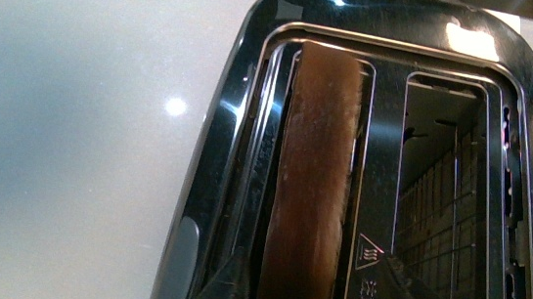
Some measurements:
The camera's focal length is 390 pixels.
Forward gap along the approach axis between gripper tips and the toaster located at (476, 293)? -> About 3.2cm
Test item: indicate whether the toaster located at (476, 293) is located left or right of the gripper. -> Right
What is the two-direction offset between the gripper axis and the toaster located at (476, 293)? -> Right: 6.7cm / down: 4.5cm
